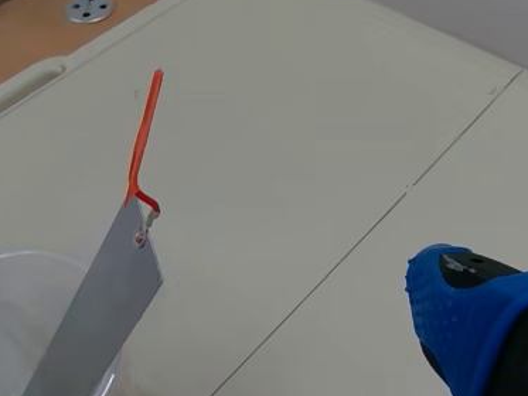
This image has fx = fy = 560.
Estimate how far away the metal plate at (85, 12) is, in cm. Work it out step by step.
True span: about 7.2 cm
Edge pixels: (65, 12), (113, 5)
Apparent span = sqrt((113 - 65)^2 + (12 - 5)^2) = 49 px
Depth = focal length * true span / apparent span = 560 * 7.2 / 49 = 82.3 cm
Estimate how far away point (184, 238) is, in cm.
32.8
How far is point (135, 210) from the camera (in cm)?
18.2
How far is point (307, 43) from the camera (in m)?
0.42
